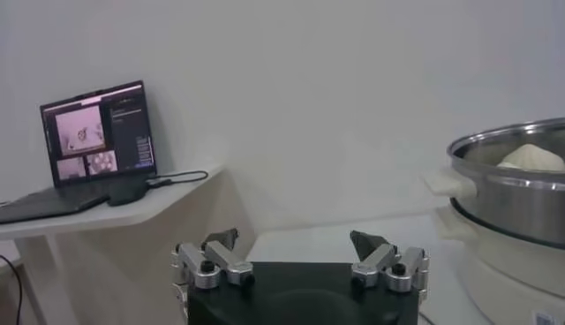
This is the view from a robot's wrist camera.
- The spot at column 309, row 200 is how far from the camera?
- approx. 75.7 centimetres
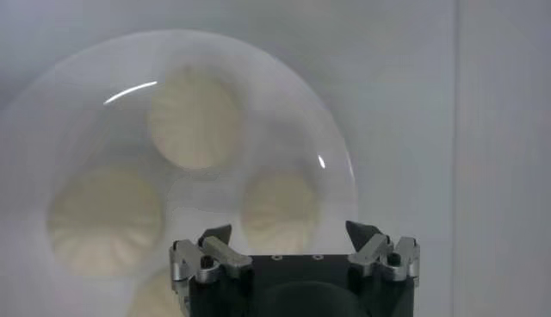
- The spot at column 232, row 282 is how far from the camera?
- approx. 14.5 centimetres
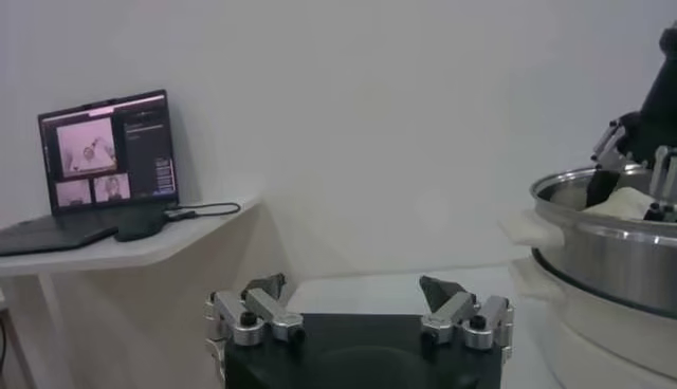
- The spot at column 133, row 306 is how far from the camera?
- approx. 90.1 centimetres
